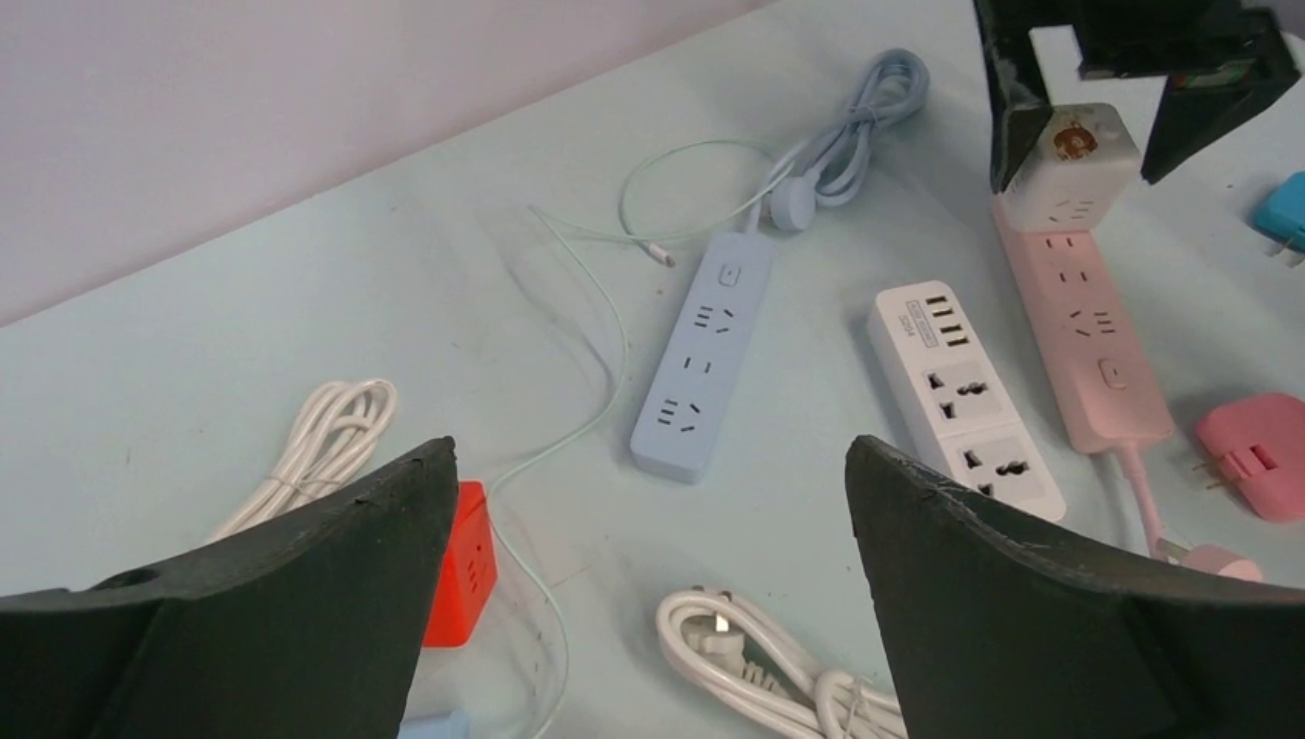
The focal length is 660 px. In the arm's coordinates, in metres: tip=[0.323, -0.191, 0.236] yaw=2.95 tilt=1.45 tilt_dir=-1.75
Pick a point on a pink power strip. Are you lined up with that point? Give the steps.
Pink power strip: pixel (1094, 357)
Spot straight below the gripper: (693, 638)
Gap right in the image ~ 0.236 m
Gap up in the image ~ 0.149 m
Image right, in the arm's axes = (cos(yaw), sin(yaw)) = (cos(2.95), sin(2.95)) = (-0.982, 0.190)
Image up, in the arm's axes = (-sin(yaw), cos(yaw)) = (-0.190, -0.982)
Move = gap right * image right + gap up * image up = 0.236 * (-0.982, 0.190) + 0.149 * (-0.190, -0.982) = (-0.260, -0.101) m
Goal = tip + move = (0.323, -0.191) + (-0.260, -0.101) = (0.063, -0.292) m
Length of the move = sqrt((-0.260)**2 + (-0.101)**2) = 0.279 m
Lined up (within 0.02 m)? 0.279 >= 0.02, so no
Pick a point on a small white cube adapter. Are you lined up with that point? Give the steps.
Small white cube adapter: pixel (1081, 168)
Spot straight below the gripper: (693, 638)
Gap right in the image ~ 0.235 m
Gap up in the image ~ 0.240 m
Image right, in the arm's axes = (cos(yaw), sin(yaw)) = (cos(2.95), sin(2.95)) = (-0.982, 0.190)
Image up, in the arm's axes = (-sin(yaw), cos(yaw)) = (-0.190, -0.982)
Move = gap right * image right + gap up * image up = 0.235 * (-0.982, 0.190) + 0.240 * (-0.190, -0.982) = (-0.276, -0.191) m
Goal = tip + move = (0.323, -0.191) + (-0.276, -0.191) = (0.047, -0.382) m
Length of the move = sqrt((-0.276)**2 + (-0.191)**2) = 0.336 m
Lined up (within 0.02 m)? 0.336 >= 0.02, so no
